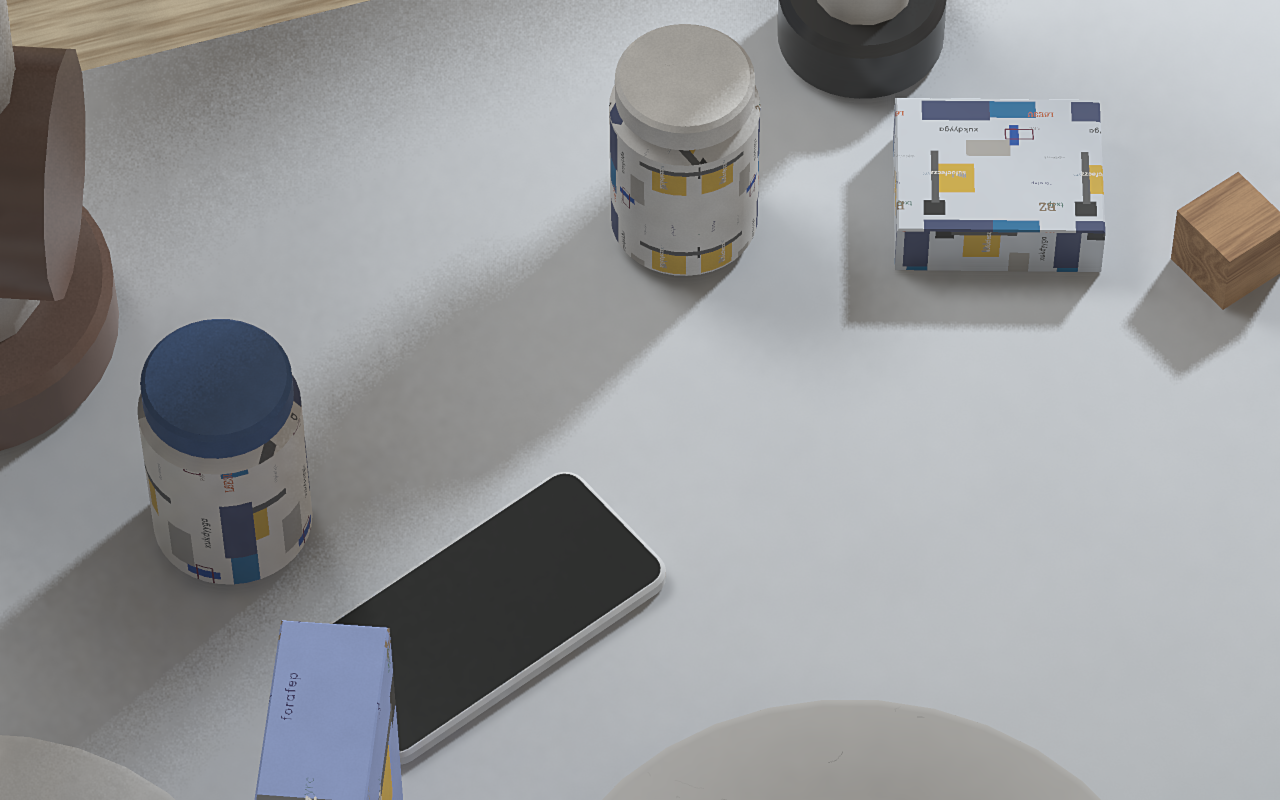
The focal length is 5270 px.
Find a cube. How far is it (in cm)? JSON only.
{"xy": [1228, 240], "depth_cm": 216.4}
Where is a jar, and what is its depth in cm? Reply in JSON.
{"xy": [684, 150], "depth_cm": 212.7}
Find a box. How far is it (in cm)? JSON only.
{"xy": [998, 185], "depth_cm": 218.7}
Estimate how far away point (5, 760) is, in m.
2.042
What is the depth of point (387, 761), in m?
1.930
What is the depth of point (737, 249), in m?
2.190
